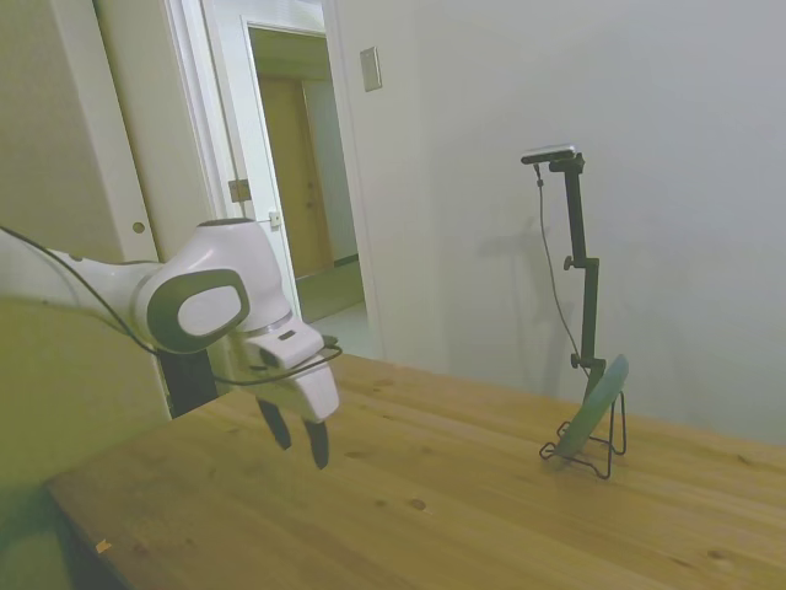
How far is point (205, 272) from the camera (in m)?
0.530
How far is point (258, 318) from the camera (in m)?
0.589
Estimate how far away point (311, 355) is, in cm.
59.1
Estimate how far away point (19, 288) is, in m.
0.483
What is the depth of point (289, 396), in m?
0.622
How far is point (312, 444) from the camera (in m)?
0.648
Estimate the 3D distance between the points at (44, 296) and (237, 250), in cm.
20.1
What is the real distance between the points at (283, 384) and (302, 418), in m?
0.055
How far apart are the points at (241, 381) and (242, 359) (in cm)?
11.2
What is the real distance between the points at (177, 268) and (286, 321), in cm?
14.6
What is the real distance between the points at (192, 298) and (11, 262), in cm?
15.9
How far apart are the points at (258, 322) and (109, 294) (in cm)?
17.1
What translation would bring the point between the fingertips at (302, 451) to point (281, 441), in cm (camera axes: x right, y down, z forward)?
-3.5, -0.8, 2.0
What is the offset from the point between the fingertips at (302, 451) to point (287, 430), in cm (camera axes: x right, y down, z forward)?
-2.7, -2.3, 2.6
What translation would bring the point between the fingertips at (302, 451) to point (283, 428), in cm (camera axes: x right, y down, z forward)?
-3.3, -2.9, 1.9
